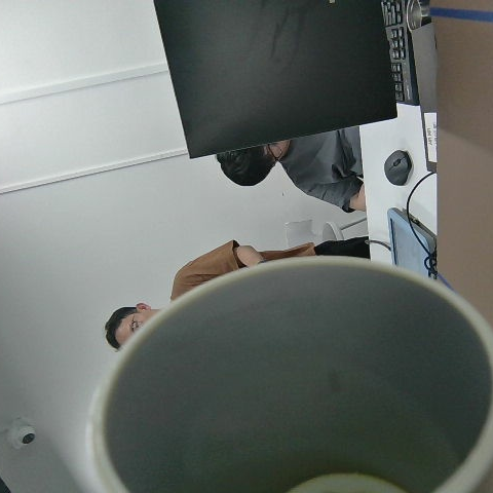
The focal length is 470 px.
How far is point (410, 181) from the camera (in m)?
1.083
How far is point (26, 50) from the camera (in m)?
2.224
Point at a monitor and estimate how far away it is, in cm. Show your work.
Pixel: (273, 67)
Opposite edges: (172, 79), (386, 39)
Size in the image = √((386 − 172)² + (79 − 39)²) = 218 px
Physical size ≈ 31.2 cm
Depth = focal length × physical size ÷ size in the image = 470 × 31.2 ÷ 218 = 67.3 cm
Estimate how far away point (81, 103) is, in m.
2.358
